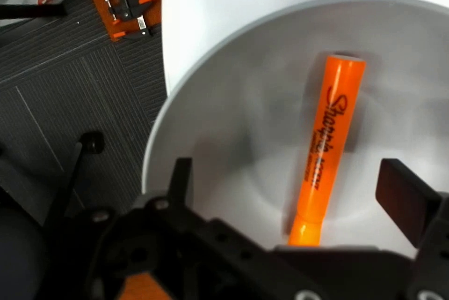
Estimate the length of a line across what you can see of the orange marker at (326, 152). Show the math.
Physical size ≈ 1.8 cm
Edges: (308, 148), (341, 156)
Size in the image = √((341 - 308)² + (156 - 148)²) = 34 px
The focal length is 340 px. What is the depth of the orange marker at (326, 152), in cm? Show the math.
Distance = focal length · physical size / size in the image = 340 · 1.8 / 34 = 18.0 cm
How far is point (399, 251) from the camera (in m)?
0.204
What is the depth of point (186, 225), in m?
0.098
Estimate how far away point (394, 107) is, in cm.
19.0
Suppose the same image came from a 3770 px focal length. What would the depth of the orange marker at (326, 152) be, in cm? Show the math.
Distance = focal length · physical size / size in the image = 3770 · 1.8 / 34 = 199.6 cm
